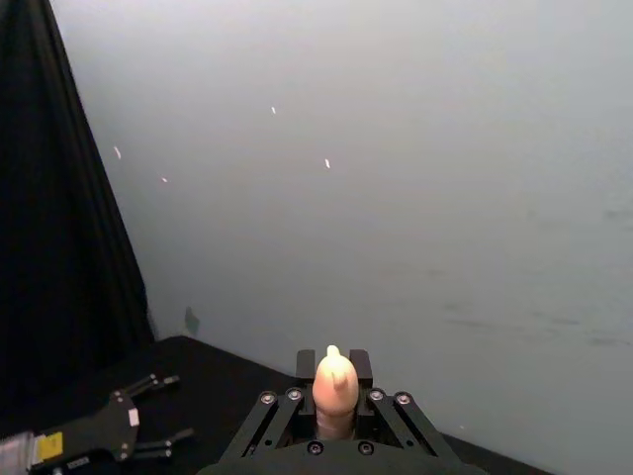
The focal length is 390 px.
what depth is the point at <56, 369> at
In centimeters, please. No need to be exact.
91

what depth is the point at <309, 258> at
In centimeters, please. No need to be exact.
58

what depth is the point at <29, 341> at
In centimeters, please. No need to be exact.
87

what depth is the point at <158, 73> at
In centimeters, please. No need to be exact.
69

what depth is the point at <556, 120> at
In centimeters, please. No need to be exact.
33

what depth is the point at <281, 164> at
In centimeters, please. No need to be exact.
56

